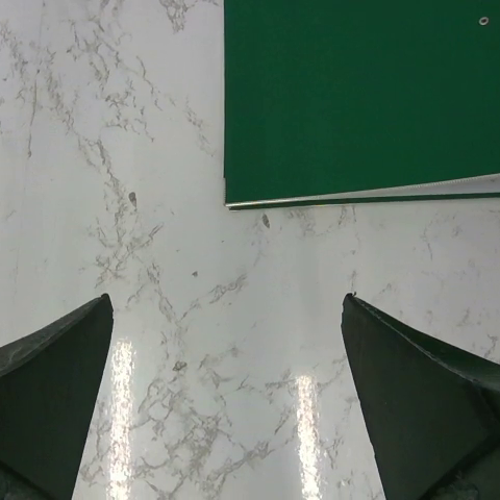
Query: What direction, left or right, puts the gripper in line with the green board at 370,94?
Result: right
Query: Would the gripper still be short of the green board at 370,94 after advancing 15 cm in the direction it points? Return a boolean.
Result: true
